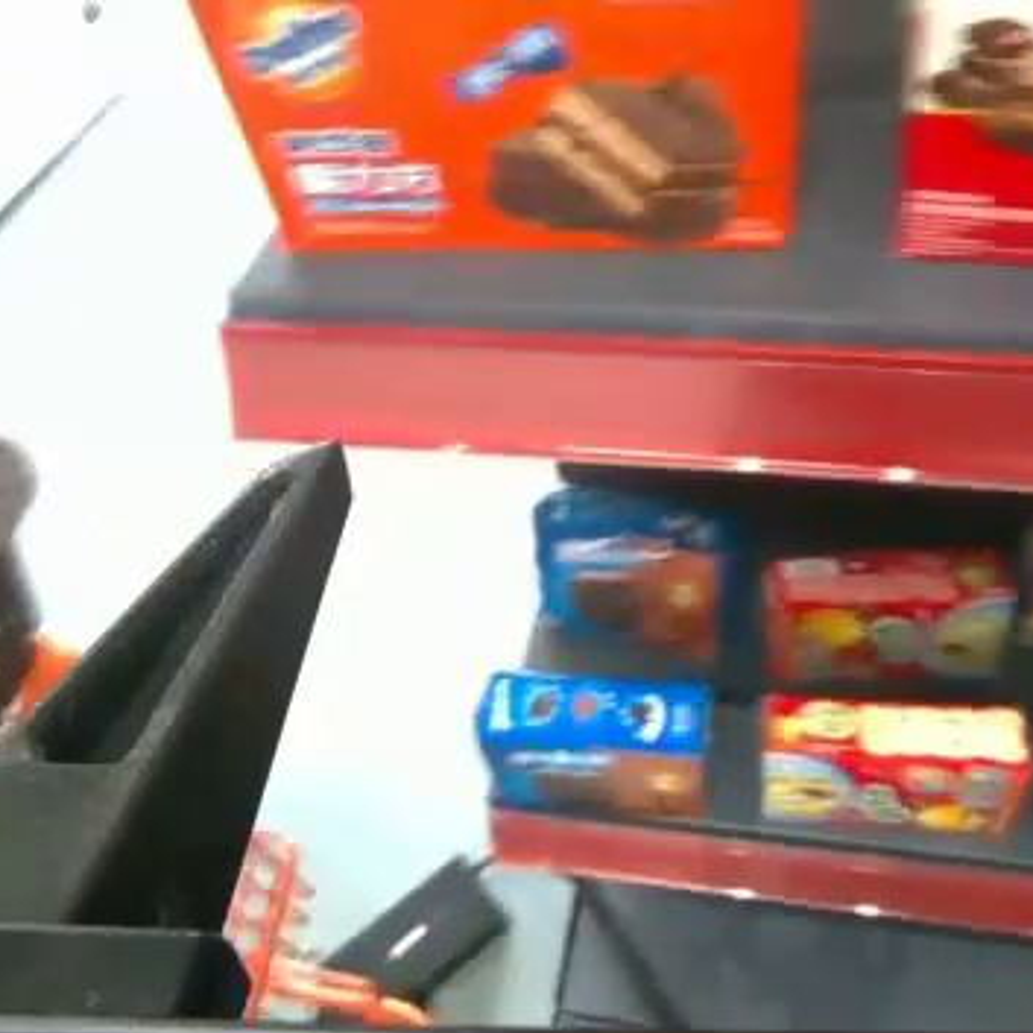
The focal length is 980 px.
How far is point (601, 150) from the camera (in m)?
0.28
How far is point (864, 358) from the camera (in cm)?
27.9
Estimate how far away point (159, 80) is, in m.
2.12
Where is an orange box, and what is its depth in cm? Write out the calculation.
Location: (457, 121)
Opposite edges: (241, 124), (794, 124)
Span in pixels = 794 − 241 = 553 px
True span ≈ 16.8 cm
Distance = focal length × true span / span in pixels = 980 × 16.8 / 553 = 29.8 cm
